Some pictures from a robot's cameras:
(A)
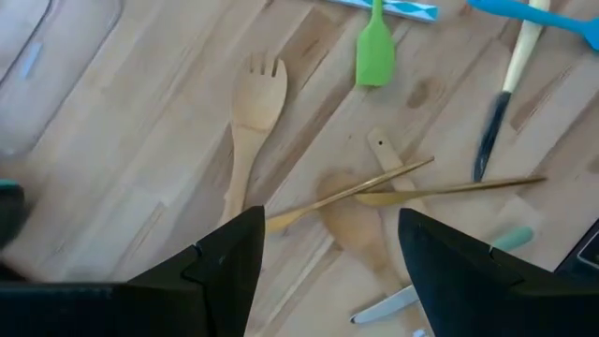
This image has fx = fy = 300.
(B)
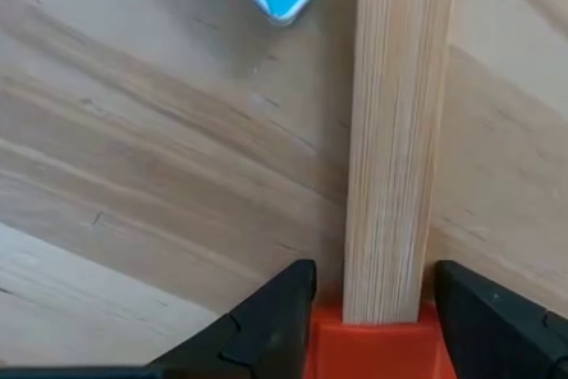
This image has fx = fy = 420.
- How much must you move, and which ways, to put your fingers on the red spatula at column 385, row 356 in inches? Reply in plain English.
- Roughly 0.0 in right, 0.4 in down and 0.7 in back.
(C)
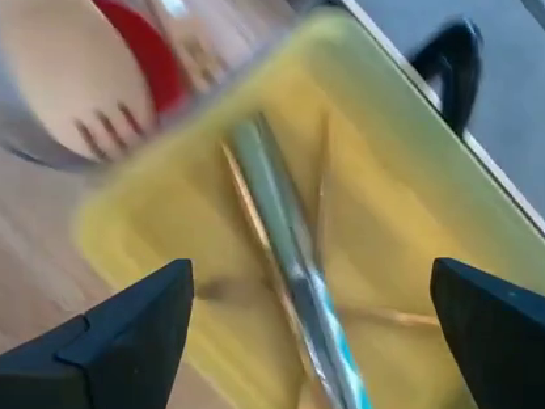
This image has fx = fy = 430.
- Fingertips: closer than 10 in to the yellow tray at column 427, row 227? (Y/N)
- Y.
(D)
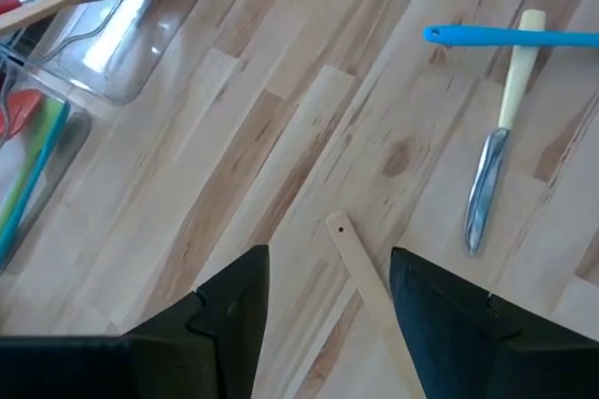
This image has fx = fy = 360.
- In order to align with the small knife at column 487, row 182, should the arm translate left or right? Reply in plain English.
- From what I can see, right.
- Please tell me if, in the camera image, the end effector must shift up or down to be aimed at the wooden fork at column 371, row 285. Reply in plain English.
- Down in the wrist-cam view.
